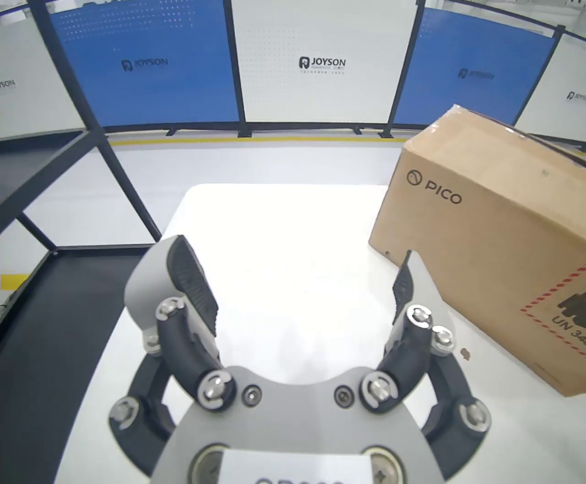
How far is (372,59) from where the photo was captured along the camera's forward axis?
184.0cm

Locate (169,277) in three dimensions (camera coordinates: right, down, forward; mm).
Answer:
(-48, 13, 80)

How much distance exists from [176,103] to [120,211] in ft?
3.946

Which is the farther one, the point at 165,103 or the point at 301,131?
the point at 301,131

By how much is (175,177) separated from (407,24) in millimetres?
2265

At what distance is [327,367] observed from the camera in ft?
0.793

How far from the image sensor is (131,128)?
2.020 metres

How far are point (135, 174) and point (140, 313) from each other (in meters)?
2.117

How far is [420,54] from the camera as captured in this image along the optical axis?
1822 mm

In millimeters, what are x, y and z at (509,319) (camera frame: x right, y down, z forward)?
(241, 88, 233)

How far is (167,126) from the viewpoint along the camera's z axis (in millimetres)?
2053

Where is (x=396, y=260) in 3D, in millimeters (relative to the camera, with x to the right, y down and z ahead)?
(148, 27, 330)

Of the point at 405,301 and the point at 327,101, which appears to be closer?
the point at 405,301

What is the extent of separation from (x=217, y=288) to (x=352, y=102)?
2.374m

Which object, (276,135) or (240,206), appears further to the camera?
(276,135)

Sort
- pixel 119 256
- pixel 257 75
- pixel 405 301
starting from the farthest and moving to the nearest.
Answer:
pixel 257 75 > pixel 119 256 > pixel 405 301

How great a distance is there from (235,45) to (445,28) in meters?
1.778

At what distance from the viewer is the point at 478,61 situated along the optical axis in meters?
1.856

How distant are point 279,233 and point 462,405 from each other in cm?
33.1

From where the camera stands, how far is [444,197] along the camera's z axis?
0.232 meters

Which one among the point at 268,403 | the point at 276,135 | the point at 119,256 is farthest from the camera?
the point at 276,135

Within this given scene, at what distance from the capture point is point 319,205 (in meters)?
0.429

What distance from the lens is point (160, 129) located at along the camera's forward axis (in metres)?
2.062
